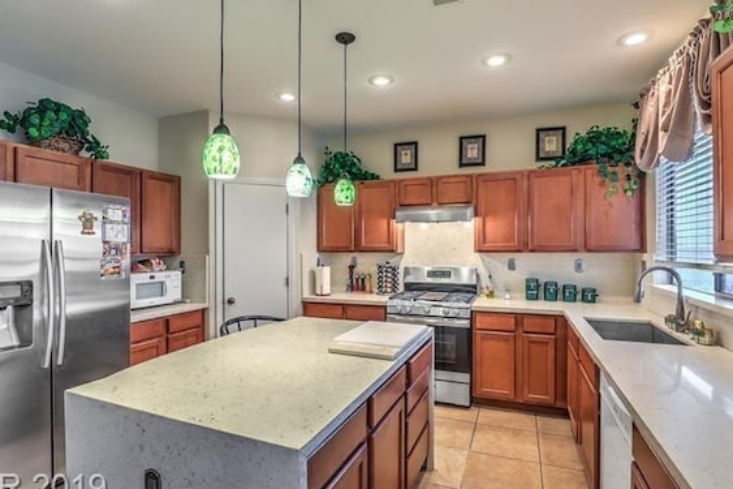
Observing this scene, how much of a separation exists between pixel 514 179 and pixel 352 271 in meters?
2.02

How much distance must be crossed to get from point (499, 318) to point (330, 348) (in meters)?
2.00

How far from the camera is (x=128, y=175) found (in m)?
3.39

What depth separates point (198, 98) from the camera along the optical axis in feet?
11.4

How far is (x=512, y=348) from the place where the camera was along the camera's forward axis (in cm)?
348

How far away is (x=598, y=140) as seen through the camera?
344 centimetres

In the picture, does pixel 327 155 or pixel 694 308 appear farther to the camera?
pixel 327 155

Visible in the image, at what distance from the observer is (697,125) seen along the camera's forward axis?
2.17 m

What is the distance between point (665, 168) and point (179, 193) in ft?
14.0

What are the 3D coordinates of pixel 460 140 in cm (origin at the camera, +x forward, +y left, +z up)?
(422, -101, 112)

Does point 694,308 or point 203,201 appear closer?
point 694,308

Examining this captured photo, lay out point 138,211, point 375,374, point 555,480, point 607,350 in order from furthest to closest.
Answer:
point 138,211
point 555,480
point 607,350
point 375,374

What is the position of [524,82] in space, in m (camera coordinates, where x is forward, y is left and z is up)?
(3.15, -1.27, 1.30)

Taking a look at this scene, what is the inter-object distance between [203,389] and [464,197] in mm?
3048

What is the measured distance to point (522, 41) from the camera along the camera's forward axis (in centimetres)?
248

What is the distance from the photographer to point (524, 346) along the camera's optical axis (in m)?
3.44

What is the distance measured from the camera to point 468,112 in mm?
3880

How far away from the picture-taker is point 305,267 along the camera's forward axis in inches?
171

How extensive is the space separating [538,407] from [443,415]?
32.6 inches

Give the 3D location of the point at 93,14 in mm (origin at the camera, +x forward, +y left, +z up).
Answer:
(2193, 1542, 1294)

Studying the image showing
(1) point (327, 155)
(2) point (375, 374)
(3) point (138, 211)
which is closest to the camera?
(2) point (375, 374)

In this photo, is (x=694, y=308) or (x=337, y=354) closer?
(x=337, y=354)

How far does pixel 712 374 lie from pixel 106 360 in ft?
11.3
